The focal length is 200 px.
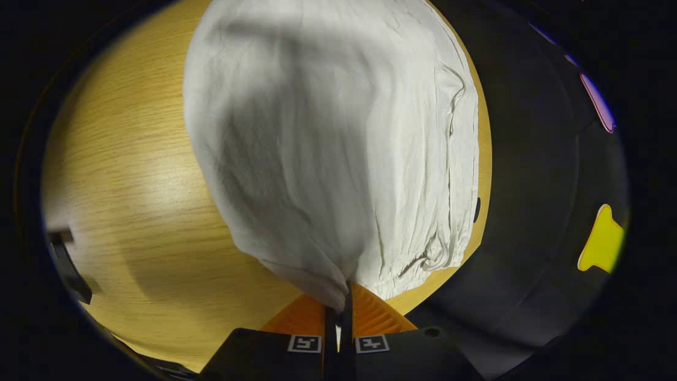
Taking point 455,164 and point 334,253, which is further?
point 455,164

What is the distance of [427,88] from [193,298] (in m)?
0.279

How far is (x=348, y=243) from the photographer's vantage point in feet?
0.413

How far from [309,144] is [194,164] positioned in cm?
6.4

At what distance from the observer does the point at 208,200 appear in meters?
0.087

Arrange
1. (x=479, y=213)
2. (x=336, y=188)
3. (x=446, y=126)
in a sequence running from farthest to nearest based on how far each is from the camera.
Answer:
(x=479, y=213) → (x=446, y=126) → (x=336, y=188)

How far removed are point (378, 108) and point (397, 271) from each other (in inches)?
6.09

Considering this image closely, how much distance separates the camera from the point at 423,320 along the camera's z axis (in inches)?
15.68

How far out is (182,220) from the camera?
7.9 centimetres

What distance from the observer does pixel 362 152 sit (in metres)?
0.125

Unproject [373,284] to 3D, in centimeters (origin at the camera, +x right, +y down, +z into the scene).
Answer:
(2.9, 8.8, 14.5)

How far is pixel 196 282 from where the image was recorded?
0.082m

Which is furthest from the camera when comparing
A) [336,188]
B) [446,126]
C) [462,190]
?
[462,190]

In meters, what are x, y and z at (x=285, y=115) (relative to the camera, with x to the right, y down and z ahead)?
(-0.028, -0.045, 0.096)

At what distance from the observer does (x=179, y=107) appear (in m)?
0.069

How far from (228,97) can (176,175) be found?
5.2cm

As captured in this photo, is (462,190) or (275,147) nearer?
(275,147)

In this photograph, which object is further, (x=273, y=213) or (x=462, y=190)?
(x=462, y=190)

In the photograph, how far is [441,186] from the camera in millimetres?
183

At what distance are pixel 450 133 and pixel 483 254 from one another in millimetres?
425

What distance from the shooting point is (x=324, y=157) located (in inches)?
4.39

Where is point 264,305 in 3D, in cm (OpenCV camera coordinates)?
(-5.1, 8.9, 10.7)

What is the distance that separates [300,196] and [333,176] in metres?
0.024
